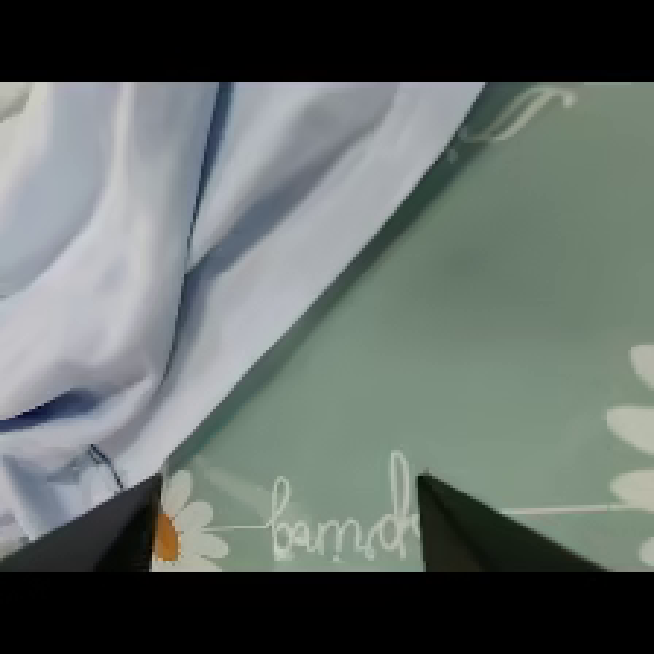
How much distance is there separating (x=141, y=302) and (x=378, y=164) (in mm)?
137

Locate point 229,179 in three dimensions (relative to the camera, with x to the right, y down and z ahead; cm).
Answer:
(-2.1, -7.1, 25.7)

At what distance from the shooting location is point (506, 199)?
0.19 meters

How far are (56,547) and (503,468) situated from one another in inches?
5.77

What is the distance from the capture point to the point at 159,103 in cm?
26.5

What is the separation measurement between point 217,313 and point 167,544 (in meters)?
0.16

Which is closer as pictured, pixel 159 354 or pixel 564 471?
pixel 564 471

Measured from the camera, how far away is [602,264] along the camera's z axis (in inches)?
7.18

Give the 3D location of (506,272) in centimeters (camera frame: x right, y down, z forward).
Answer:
(6.7, -2.7, 20.1)

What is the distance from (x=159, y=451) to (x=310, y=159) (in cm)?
18.5

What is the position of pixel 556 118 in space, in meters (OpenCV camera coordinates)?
(0.072, -0.065, 0.178)

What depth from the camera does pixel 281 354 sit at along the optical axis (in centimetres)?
27.2

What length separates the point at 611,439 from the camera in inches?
7.74

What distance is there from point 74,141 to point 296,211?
128 mm

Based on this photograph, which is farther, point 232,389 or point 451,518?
point 232,389

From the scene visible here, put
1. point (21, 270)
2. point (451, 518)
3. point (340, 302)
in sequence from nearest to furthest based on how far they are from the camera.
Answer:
point (451, 518) → point (340, 302) → point (21, 270)

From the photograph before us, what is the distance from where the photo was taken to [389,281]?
227mm

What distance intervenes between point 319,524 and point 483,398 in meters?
0.11

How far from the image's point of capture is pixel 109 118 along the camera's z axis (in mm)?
286

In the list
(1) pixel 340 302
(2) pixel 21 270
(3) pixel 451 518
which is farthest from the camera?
(2) pixel 21 270

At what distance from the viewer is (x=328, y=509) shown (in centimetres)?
28.6

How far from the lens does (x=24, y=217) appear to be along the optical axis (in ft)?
1.16

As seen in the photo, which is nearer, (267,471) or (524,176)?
(524,176)
